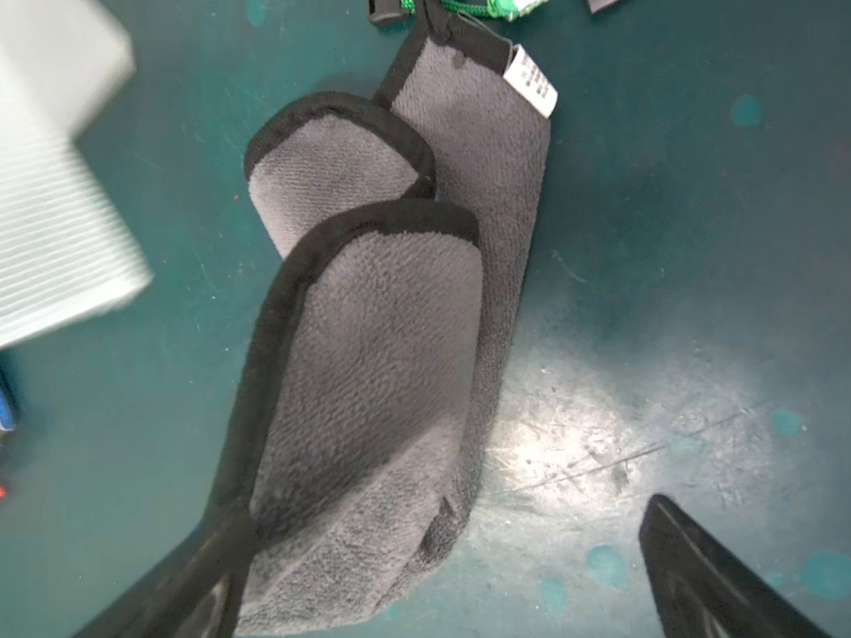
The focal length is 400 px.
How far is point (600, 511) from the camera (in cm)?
16.9
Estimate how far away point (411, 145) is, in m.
0.15
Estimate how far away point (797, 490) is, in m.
0.15
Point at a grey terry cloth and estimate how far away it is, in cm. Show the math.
Position in the image: (335, 156)
Opposite edges: (251, 198), (404, 122)
Apparent size = √((404 − 251)² + (198 − 122)²) = 171 px
Actual size ≈ 6.7 cm
Distance from the camera = focal length × actual size / apparent size = 400 × 6.7 / 171 = 15.7 cm
